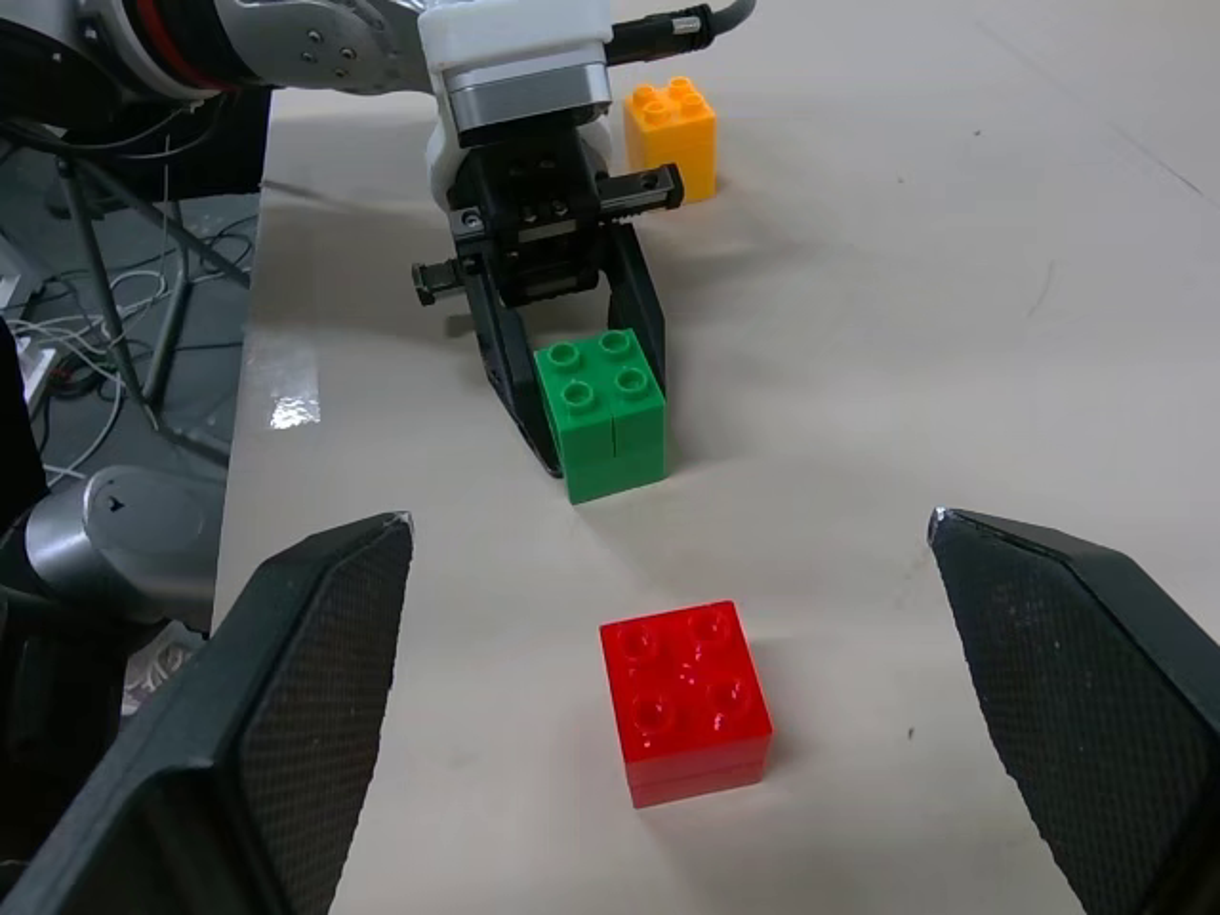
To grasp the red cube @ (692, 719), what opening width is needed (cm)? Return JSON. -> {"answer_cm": 2.9}
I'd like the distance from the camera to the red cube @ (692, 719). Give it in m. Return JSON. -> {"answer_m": 0.149}
